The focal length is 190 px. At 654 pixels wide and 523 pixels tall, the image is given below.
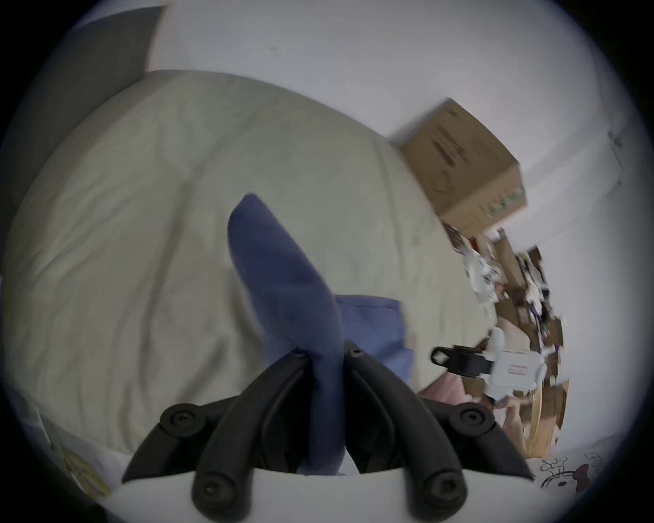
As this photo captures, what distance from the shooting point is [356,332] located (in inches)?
12.30

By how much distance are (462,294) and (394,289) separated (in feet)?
1.514

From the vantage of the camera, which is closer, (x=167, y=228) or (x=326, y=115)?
(x=167, y=228)

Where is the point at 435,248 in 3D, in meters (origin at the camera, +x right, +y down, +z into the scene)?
(0.413, -0.055, 0.665)

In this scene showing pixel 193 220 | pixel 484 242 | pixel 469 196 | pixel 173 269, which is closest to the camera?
pixel 173 269

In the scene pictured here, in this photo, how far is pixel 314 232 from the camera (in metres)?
0.372

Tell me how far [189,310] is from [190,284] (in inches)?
1.39

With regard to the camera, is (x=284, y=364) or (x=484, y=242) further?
(x=484, y=242)

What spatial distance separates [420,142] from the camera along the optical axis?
0.911m

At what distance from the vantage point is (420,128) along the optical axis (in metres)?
0.909

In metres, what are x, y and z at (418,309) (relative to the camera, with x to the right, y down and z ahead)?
(0.232, 0.120, 0.451)

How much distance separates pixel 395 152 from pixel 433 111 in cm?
37.9

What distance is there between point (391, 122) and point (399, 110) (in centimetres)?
9.1

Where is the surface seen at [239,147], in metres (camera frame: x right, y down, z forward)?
(-0.199, -0.262, 0.364)

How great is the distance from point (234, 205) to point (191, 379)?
0.275 meters

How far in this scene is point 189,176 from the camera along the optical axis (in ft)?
0.892

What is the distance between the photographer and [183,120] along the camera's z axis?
307mm

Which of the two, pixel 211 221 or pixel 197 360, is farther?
pixel 211 221

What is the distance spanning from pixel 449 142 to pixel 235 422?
1.186 metres

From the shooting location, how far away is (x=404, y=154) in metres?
1.016

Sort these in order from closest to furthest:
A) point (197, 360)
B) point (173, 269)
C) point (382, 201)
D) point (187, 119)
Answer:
point (197, 360) < point (173, 269) < point (187, 119) < point (382, 201)

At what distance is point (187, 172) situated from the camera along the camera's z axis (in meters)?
0.272

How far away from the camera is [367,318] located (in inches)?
13.42
